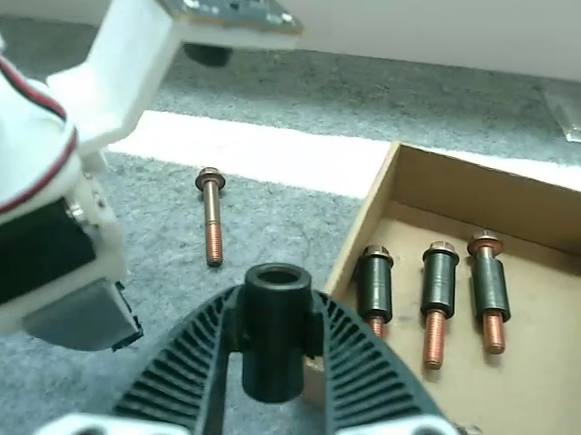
[request] Estimate how far from the lens point [396, 292] is.
a) 14.7 cm
b) 24.3 cm
[reply] b
[request] How far apart, point to point, are the black sleeve at [274, 335] and point [396, 292]?
a) 14.9 cm
b) 22.0 cm
c) 48.3 cm
d) 32.6 cm
[reply] a
[request] Camera distance of the black sleeve at [274, 335]?
a) 34.8 cm
b) 61.8 cm
c) 11.0 cm
d) 19.6 cm
[reply] c
[request] Check whether point [213, 18] lies at a greater depth than point [505, 367].
a) Yes
b) No
[reply] b
[request] Who's closer to the camera, point [226, 425] or point [263, 191]?
a) point [226, 425]
b) point [263, 191]
[reply] a
[request] What's the range from the camera to point [474, 23]?
a) 39.1 cm
b) 83.2 cm
[reply] a
[request] how far apart point [226, 425] and point [263, 191]
a) 11.0 cm
b) 15.5 cm
[reply] b
[request] the depth at point [318, 158]?
a) 21.8 cm
b) 32.6 cm
[reply] b
